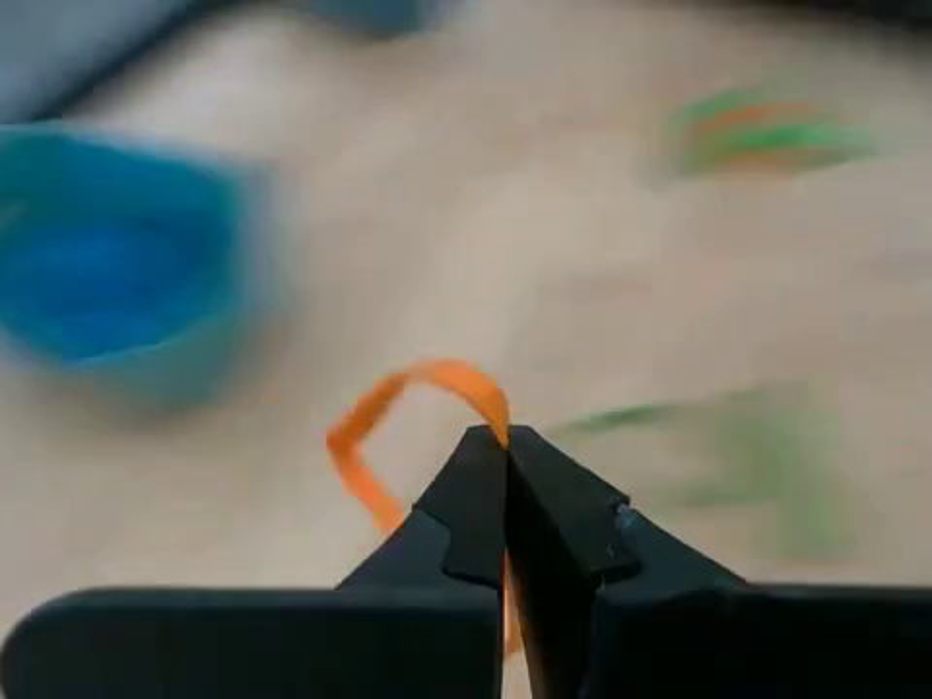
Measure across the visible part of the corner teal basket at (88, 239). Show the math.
Real size ≈ 9.6 cm
Opposite edges: (25, 348), (87, 137)
Size in the image = √((87 - 25)² + (348 - 137)²) = 220 px
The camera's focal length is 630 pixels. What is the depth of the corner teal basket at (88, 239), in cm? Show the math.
Distance = focal length · real size / size in the image = 630 · 9.6 / 220 = 27.5 cm
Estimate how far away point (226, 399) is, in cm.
27.3
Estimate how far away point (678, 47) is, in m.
0.433
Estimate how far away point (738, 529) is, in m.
0.241
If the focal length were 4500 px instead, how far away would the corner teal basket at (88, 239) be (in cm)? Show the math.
Distance = focal length · real size / size in the image = 4500 · 9.6 / 220 = 196.4 cm
